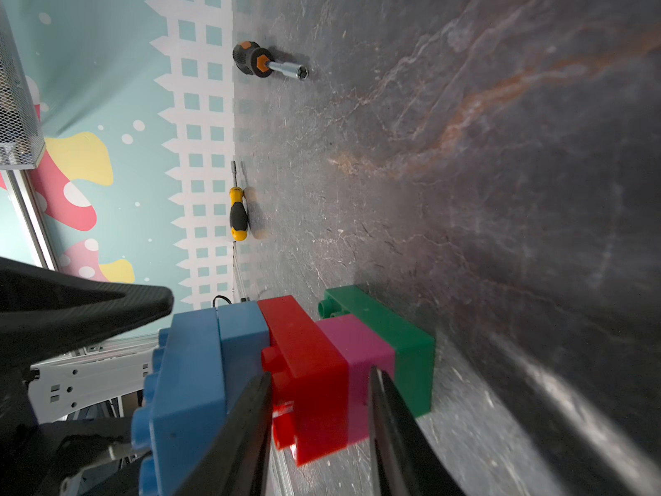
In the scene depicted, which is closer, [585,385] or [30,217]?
[585,385]

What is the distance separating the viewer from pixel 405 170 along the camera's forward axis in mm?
121

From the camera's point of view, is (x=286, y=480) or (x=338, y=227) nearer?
(x=338, y=227)

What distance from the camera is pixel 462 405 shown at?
0.104m

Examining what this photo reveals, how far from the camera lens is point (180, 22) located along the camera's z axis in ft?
1.722

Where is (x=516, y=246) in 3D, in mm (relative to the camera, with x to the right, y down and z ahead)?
(53, 0, 82)

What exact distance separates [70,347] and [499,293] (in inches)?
6.21

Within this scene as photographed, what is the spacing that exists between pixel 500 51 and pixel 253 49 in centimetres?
27.3

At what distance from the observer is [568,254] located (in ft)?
0.234

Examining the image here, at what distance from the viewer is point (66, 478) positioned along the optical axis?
111 millimetres

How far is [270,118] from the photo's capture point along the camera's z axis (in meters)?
0.318

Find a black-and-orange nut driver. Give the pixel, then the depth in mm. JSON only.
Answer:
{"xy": [265, 62], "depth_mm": 272}

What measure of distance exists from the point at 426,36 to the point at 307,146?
0.420ft

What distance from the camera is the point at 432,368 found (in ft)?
0.379

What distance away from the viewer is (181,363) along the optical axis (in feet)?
0.326

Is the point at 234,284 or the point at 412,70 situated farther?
the point at 234,284

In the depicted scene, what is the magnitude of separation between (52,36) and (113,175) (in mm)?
243

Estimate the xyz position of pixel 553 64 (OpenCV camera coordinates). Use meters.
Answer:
(0.055, -0.042, 0.070)
